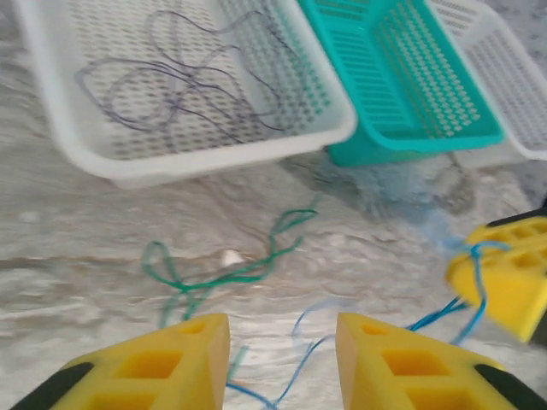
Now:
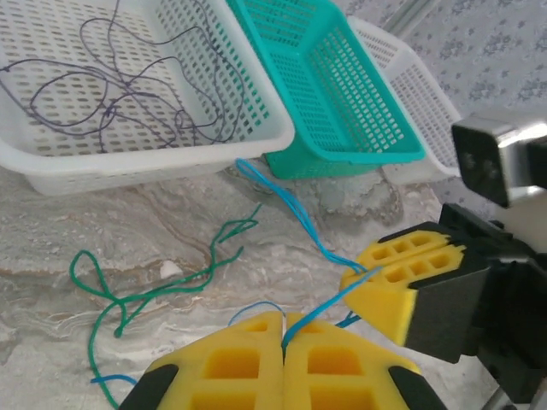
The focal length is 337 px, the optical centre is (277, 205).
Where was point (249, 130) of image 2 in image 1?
[310, 119]
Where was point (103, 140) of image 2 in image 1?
[171, 134]
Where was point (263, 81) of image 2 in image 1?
[324, 67]
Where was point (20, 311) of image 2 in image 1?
[104, 293]
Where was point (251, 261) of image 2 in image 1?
[310, 251]
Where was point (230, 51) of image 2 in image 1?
[290, 36]
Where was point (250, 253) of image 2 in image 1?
[309, 242]
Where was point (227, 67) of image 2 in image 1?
[288, 52]
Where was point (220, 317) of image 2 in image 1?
[279, 305]
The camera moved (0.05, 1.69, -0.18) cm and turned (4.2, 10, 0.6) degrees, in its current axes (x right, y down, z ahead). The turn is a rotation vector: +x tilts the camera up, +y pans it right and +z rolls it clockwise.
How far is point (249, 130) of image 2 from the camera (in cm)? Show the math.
In image 1: (310, 119)
Lens distortion: small
Without the rotation = (310, 119) rotated by (-4.2, -10, -0.6) degrees = (250, 145)
Parallax in y = 145 − 130 = 15 px
Pixels from centre = 145 − 205 = -60 px
Depth = (focal length × move down − pixels from centre × move ahead) / parallax = (337 × 1.69 − (-60) × (-0.18)) / 15 = (569.53 − 10.8) / 15 = 558.73 / 15 = 37.2 cm
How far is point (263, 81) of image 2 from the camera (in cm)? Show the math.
In image 1: (324, 67)
Lens distortion: small
Without the rotation = (324, 67) rotated by (-4.2, -10, -0.6) degrees = (263, 96)
Parallax in y = 96 − 81 = 15 px
Pixels from centre = 96 − 205 = -109 px
Depth = (focal length × move down − pixels from centre × move ahead) / parallax = (337 × 1.69 − (-109) × (-0.18)) / 15 = (569.53 − 19.62) / 15 = 549.91 / 15 = 36.7 cm
